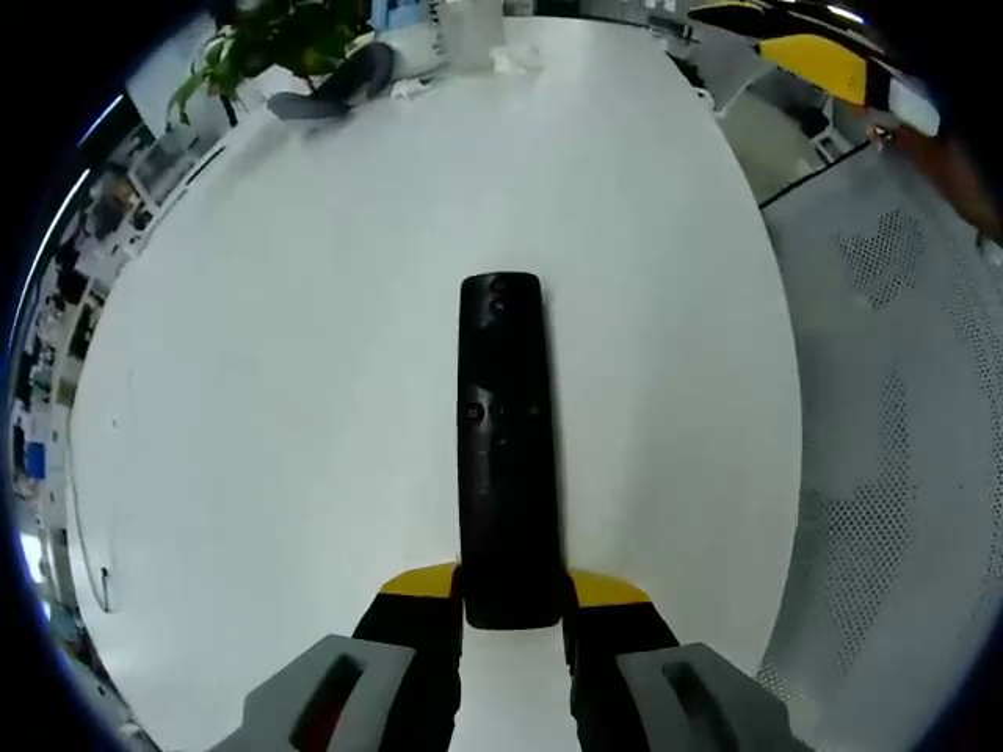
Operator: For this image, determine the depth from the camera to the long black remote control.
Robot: 10.1 cm
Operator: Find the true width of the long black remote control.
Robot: 3.4 cm
